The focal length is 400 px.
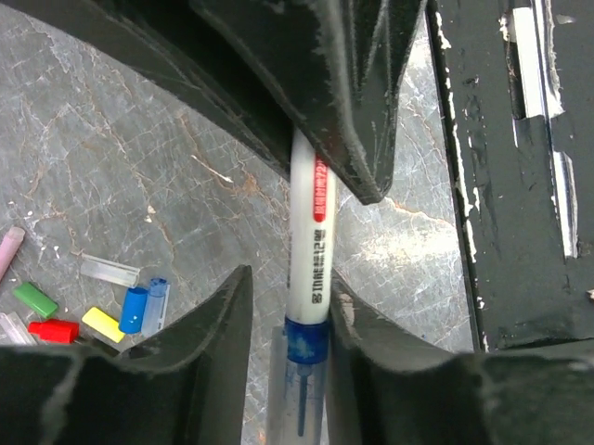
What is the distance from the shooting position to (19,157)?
283mm

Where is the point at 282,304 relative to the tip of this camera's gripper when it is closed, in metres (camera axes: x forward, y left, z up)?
(0.140, 0.006, -0.040)

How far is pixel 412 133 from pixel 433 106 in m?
0.02

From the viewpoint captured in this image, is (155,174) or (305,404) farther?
(155,174)

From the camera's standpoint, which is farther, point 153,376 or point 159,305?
point 159,305

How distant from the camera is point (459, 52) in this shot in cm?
26.4

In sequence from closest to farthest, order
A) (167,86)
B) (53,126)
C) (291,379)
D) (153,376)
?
(153,376), (167,86), (291,379), (53,126)

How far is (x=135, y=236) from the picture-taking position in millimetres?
287

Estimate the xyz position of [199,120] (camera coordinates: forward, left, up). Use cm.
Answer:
(27.5, 6.8, 7.0)

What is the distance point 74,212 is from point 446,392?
307 millimetres

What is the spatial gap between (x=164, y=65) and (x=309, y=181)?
39 millimetres

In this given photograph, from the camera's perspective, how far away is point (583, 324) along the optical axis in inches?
10.93

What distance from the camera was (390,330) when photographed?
88mm

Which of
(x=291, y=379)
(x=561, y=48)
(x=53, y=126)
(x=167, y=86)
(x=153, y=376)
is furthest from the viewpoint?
(x=53, y=126)

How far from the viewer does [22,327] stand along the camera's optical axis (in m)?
0.30

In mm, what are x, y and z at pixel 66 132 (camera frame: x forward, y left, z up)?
(279, 164, 64)

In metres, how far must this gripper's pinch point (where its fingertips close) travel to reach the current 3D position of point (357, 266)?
0.14

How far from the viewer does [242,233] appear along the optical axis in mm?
284

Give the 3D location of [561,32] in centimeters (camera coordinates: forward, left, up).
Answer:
(25.7, -16.9, 12.1)

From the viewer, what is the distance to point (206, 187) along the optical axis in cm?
28.0

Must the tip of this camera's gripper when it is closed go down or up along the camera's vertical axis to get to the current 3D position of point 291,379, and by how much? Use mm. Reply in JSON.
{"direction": "down", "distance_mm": 21}

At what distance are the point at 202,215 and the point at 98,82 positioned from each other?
0.382 ft

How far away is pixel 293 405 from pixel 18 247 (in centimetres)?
27.7

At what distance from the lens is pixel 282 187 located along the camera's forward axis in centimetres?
27.9

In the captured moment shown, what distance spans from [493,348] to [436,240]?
0.290 ft

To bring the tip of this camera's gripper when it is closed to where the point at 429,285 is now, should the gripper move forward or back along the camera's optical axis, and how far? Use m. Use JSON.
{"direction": "forward", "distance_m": 0.134}

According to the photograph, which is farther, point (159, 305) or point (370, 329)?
point (159, 305)
